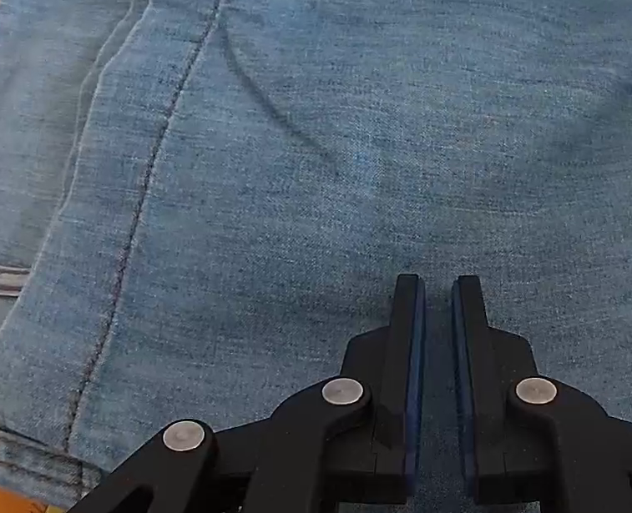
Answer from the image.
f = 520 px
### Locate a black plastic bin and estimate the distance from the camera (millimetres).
Not visible

### How distant is the spot at pixel (449, 340) from the folded light-blue denim pants seen at (487, 122)? [millimetres]
Around 65 millimetres

### Can you tell how far the spot at pixel (507, 223) is from the camera? [millimetres]
Around 125 millimetres

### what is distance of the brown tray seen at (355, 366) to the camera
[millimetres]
No brown tray in this image

